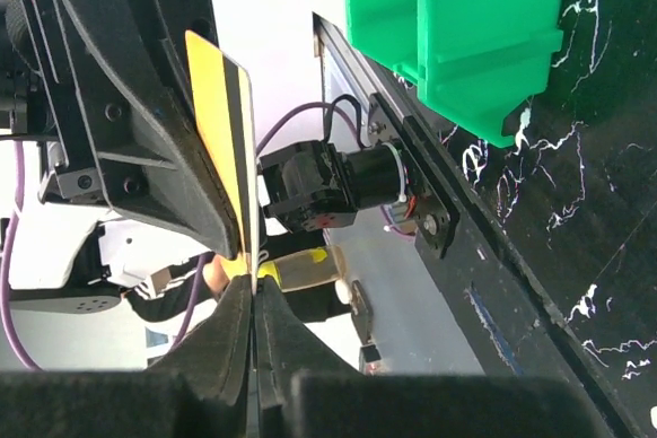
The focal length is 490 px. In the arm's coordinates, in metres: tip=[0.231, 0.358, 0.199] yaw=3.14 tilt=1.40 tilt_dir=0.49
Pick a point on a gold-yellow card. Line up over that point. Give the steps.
Gold-yellow card: pixel (218, 76)
Where the gripper would land: right of the image
Gap right in the image ≈ -0.055 m
Gap up in the image ≈ 0.024 m
Image right, in the arm's axes = (cos(yaw), sin(yaw)) = (cos(3.14), sin(3.14)) = (-1.000, 0.002)
Image up, in the arm's axes = (-sin(yaw), cos(yaw)) = (-0.002, -1.000)
Move = gap right · image right + gap up · image up = -0.055 · (-1.000, 0.002) + 0.024 · (-0.002, -1.000) = (0.055, -0.024) m
Target = tip + move = (0.231, 0.358) + (0.055, -0.024) = (0.286, 0.334) m
Length of the move = √(0.055² + (-0.024)²) = 0.060 m
Lined up already (within 0.02 m)? 0.060 ≥ 0.02, so no
